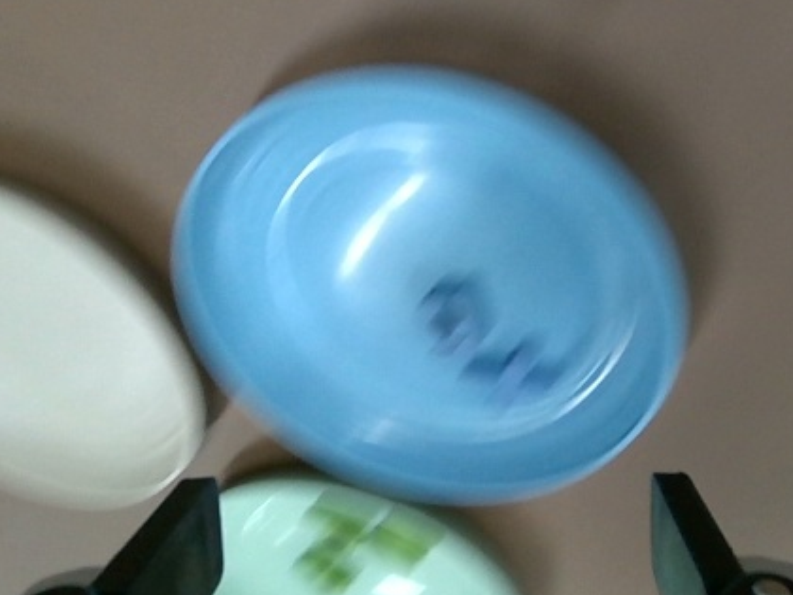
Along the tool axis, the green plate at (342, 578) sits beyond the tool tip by 23.8 cm.
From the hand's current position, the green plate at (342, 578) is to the left.
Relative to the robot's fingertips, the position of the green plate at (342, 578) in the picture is lower.
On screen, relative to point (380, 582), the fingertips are higher.
